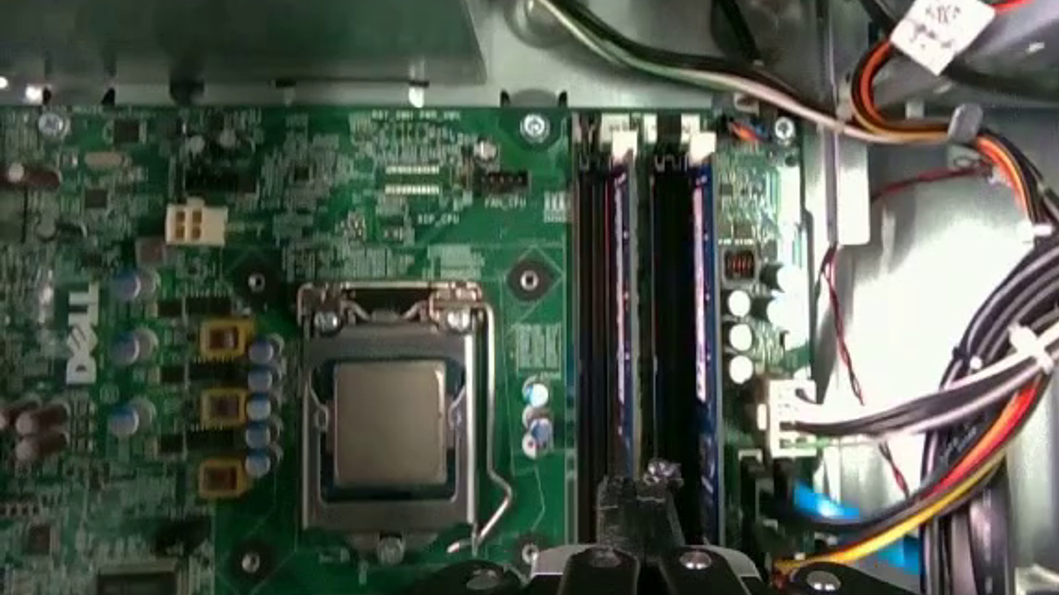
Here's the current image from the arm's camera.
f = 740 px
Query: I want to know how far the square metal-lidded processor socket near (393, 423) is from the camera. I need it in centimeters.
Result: I'd say 19.7 cm.
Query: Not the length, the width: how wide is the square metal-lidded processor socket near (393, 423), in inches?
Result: That'd be about 1.2 in.
